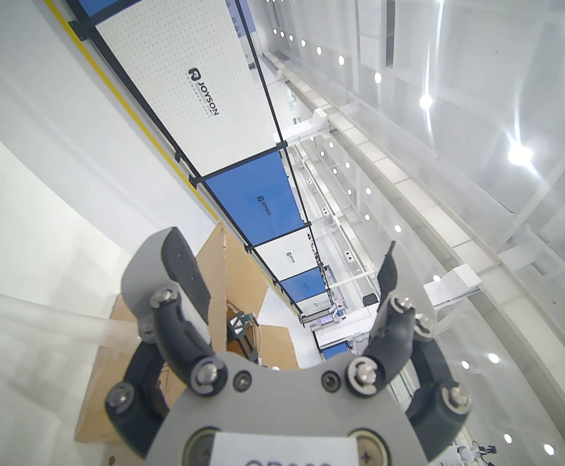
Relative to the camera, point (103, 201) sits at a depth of 1.14 meters.
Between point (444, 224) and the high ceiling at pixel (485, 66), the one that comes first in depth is the high ceiling at pixel (485, 66).
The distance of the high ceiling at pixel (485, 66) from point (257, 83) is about 4.89 meters.
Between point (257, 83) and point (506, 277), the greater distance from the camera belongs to point (506, 277).
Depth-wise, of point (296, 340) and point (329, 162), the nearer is point (296, 340).
